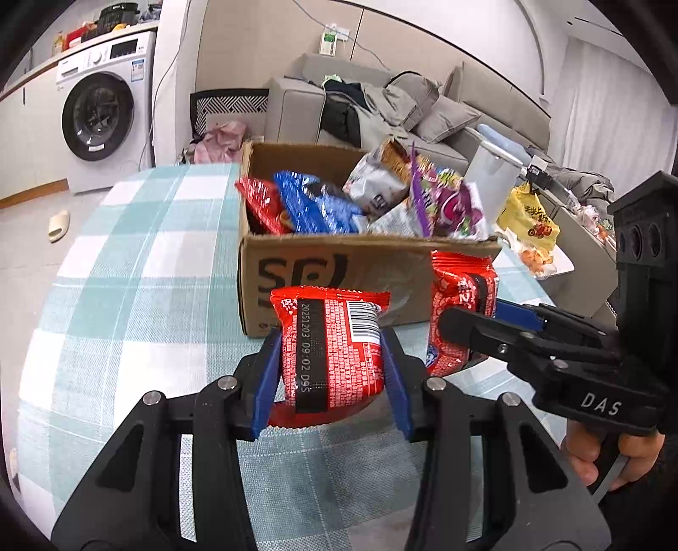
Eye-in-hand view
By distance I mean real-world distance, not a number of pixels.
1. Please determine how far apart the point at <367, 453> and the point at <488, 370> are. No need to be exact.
15 cm
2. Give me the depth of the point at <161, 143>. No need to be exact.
142 cm
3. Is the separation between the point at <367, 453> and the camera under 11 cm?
No
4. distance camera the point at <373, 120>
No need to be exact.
149 cm
